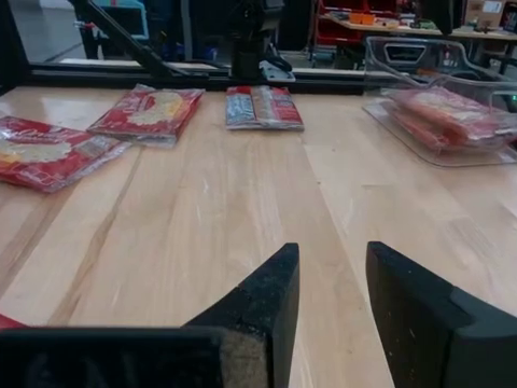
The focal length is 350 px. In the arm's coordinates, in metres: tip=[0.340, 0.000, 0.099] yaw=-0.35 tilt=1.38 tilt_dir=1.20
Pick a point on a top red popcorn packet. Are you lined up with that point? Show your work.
Top red popcorn packet: pixel (147, 120)
Spot straight below the gripper: below the image
Error right in the image: about -0.192 m
Error up in the image: about 0.330 m
Image right, in the arm's axes = (cos(yaw), sin(yaw)) = (cos(-0.35), sin(-0.35)) = (0.939, -0.343)
Image up, in the arm's axes = (-sin(yaw), cos(yaw)) = (0.343, 0.939)
Move = error right * image right + error up * image up = -0.192 * (0.939, -0.343) + 0.330 * (0.343, 0.939) = (-0.067, 0.376) m
Target = tip + move = (0.340, 0.000) + (-0.067, 0.376) = (0.273, 0.376) m
Distance to move = sqrt((-0.067)^2 + 0.376^2) = 0.382 m
Lined up (within 0.02 m)? 0.382 >= 0.02, so no
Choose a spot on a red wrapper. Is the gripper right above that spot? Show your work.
Red wrapper: pixel (36, 155)
Spot straight below the gripper: below the image
Error right in the image: about -0.258 m
Error up in the image: about 0.220 m
Image right, in the arm's axes = (cos(yaw), sin(yaw)) = (cos(-0.35), sin(-0.35)) = (0.939, -0.343)
Image up, in the arm's axes = (-sin(yaw), cos(yaw)) = (0.343, 0.939)
Move = error right * image right + error up * image up = -0.258 * (0.939, -0.343) + 0.220 * (0.343, 0.939) = (-0.167, 0.295) m
Target = tip + move = (0.340, 0.000) + (-0.167, 0.295) = (0.173, 0.295) m
Distance to move = sqrt((-0.167)^2 + 0.295^2) = 0.339 m
Lined up (within 0.02 m)? 0.339 >= 0.02, so no
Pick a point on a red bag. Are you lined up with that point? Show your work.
Red bag: pixel (261, 108)
Spot straight below the gripper: below the image
Error right in the image: about -0.057 m
Error up in the image: about 0.405 m
Image right, in the arm's axes = (cos(yaw), sin(yaw)) = (cos(-0.35), sin(-0.35)) = (0.939, -0.343)
Image up, in the arm's axes = (-sin(yaw), cos(yaw)) = (0.343, 0.939)
Move = error right * image right + error up * image up = -0.057 * (0.939, -0.343) + 0.405 * (0.343, 0.939) = (0.085, 0.400) m
Target = tip + move = (0.340, 0.000) + (0.085, 0.400) = (0.425, 0.400) m
Distance to move = sqrt(0.085^2 + 0.400^2) = 0.409 m
Lined up (within 0.02 m)? 0.409 >= 0.02, so no
